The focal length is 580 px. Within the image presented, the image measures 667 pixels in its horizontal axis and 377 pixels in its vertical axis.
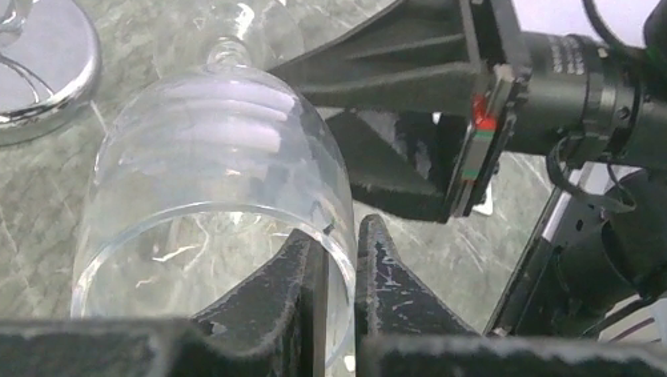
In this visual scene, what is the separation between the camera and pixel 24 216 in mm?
352

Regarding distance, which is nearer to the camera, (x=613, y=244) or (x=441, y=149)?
(x=441, y=149)

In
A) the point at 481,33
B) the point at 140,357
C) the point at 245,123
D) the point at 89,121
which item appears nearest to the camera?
the point at 140,357

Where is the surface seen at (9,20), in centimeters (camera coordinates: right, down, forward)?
(-19.6, -10.2, 35.6)

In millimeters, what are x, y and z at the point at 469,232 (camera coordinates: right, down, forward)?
(116, 37, 485)

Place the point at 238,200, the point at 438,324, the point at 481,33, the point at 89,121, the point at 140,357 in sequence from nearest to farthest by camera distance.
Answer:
1. the point at 140,357
2. the point at 438,324
3. the point at 238,200
4. the point at 481,33
5. the point at 89,121

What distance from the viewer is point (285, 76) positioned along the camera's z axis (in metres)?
0.21

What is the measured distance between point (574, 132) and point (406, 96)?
0.09m

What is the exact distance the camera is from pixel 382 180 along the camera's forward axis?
240mm

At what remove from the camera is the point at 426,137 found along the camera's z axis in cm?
25.5

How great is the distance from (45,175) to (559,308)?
15.38 inches

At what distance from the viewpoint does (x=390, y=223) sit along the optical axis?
0.46 m

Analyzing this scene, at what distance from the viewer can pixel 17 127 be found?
1.202ft

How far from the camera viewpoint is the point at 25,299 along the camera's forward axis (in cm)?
33.1

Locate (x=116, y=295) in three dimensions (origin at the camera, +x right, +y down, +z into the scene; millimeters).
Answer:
(-53, 26, 146)

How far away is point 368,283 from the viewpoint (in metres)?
0.10

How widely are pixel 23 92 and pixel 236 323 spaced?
1.155 feet

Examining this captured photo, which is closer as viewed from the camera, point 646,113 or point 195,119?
point 195,119

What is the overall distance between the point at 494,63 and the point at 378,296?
152mm

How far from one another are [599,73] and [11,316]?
0.32 meters

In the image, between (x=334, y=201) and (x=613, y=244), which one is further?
(x=613, y=244)

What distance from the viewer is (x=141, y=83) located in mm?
431

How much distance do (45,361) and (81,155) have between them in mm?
381
